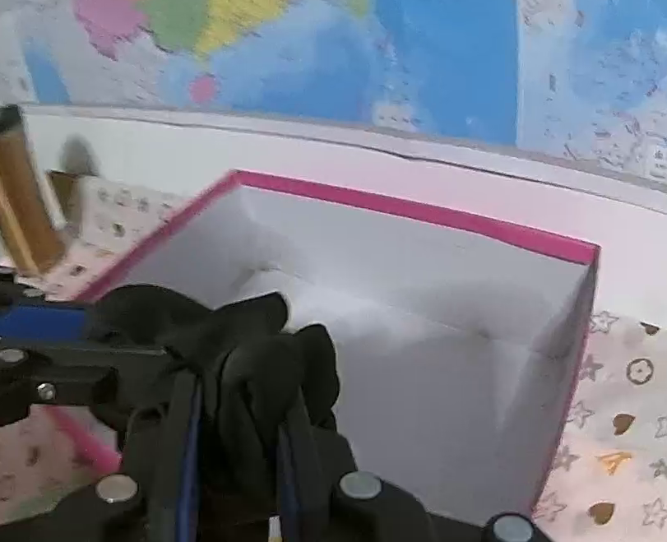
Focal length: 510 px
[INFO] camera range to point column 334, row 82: 0.356 m
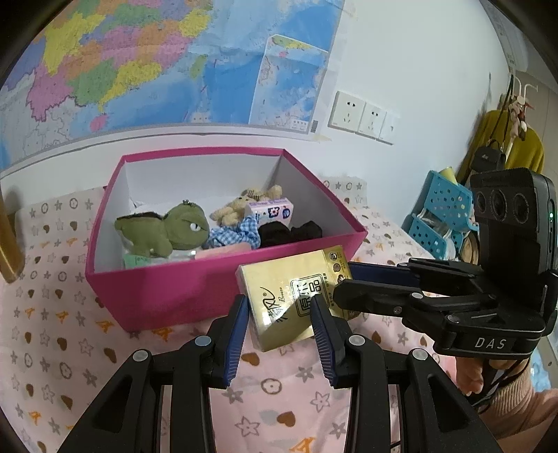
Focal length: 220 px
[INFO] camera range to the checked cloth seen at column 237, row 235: 0.265 m
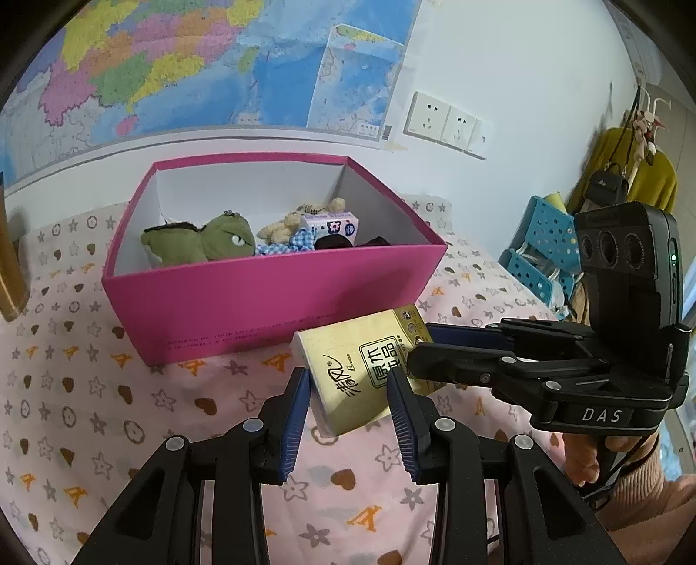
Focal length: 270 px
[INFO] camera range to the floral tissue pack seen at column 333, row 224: 0.320 m
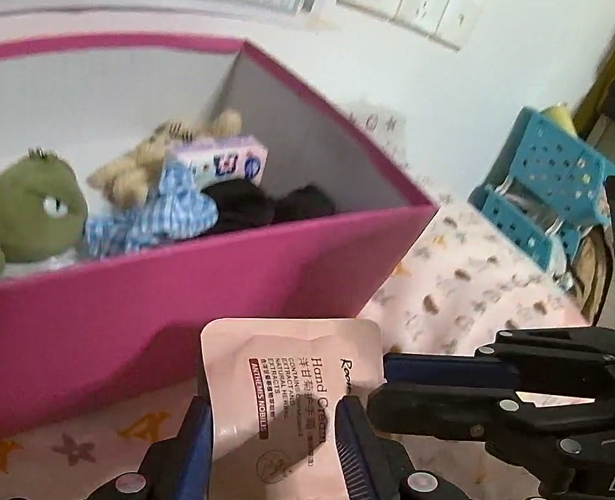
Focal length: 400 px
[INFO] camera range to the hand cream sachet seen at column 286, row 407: 0.122 m
